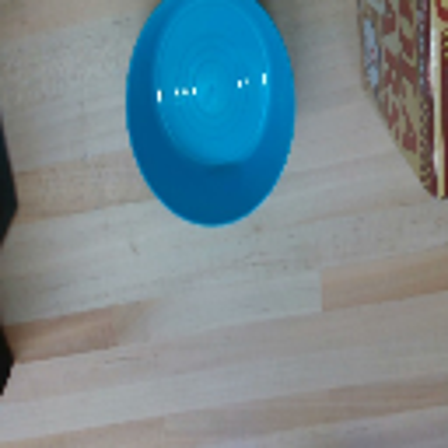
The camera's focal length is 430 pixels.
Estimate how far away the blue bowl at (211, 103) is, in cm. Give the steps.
True span ≈ 13.4 cm
Opposite edges: (127, 113), (292, 113)
Apparent span = 292 - 127 = 165 px
Depth = focal length × true span / apparent span = 430 × 13.4 / 165 = 34.9 cm
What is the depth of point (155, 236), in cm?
40.2
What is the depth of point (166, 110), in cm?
37.5
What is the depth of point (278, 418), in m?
0.47
